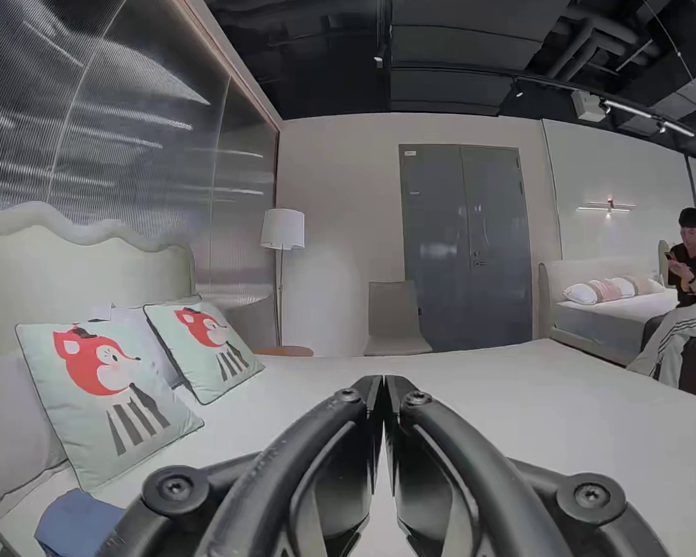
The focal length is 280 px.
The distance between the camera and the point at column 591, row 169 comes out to 2.5 m.
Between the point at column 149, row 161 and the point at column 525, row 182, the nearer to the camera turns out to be the point at column 149, row 161.
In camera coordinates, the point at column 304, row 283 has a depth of 3.0 m.
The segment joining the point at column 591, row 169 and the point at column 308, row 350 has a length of 3.9 m.
